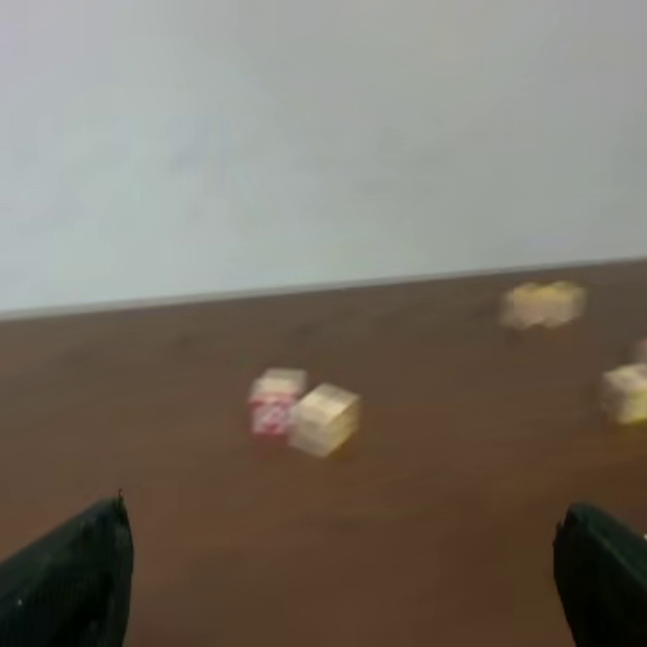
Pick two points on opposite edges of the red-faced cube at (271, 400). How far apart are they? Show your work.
Physical size ≈ 3.2 cm
Edge pixels: (250, 395), (294, 406)
Size in the image = sqrt((294 - 250)^2 + (406 - 395)^2) = 45 px
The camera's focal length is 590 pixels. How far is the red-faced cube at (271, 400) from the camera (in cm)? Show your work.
Depth = focal length * physical size / size in the image = 590 * 3.2 / 45 = 42.0 cm
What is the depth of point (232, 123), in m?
0.56
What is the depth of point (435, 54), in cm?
59.3
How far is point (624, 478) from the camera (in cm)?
39.5
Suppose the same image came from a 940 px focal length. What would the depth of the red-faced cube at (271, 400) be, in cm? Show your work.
Depth = focal length * physical size / size in the image = 940 * 3.2 / 45 = 66.8 cm
